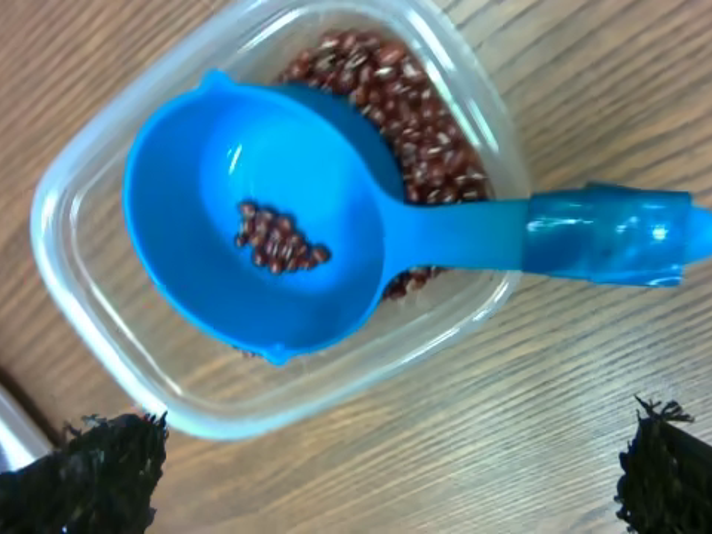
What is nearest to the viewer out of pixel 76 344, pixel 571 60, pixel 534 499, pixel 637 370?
pixel 571 60

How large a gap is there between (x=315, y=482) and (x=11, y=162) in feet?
0.748

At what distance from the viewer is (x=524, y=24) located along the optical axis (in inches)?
6.99

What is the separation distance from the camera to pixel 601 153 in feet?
0.606

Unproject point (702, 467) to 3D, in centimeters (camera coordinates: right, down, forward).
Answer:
(5.3, 3.1, 6.9)

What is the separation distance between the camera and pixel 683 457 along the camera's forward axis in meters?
0.074

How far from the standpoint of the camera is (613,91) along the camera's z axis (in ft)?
0.580

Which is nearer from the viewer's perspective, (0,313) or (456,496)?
(456,496)

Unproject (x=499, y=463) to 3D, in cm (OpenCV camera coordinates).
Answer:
(7.3, 10.1, 24.0)

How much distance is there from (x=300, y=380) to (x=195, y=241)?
0.064m

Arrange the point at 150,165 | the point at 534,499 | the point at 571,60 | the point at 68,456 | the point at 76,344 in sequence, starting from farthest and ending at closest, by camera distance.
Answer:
the point at 76,344 → the point at 534,499 → the point at 571,60 → the point at 150,165 → the point at 68,456

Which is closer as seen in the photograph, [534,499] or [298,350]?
[298,350]

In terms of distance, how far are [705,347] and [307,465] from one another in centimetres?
20.7

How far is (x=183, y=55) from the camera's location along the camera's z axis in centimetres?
14.1

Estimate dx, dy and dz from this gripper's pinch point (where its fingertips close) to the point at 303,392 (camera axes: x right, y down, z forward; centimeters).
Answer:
(-2.6, 0.9, 7.6)

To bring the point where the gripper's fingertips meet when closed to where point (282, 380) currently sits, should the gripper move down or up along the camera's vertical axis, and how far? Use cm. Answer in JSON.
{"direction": "down", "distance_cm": 2.5}

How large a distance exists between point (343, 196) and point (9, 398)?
24.6 cm

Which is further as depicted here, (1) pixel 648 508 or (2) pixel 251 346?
(2) pixel 251 346

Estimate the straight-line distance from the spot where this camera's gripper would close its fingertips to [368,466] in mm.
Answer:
181

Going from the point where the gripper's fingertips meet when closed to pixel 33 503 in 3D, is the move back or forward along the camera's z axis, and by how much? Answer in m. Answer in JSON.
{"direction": "back", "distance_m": 0.028}

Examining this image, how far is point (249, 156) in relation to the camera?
0.604 ft

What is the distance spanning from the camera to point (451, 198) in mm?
162

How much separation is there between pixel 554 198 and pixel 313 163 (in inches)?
3.53

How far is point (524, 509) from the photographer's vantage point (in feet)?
0.804

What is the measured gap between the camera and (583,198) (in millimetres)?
117

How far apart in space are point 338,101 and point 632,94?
0.115 meters

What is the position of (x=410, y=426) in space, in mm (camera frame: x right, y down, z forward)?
(28, 82, 246)
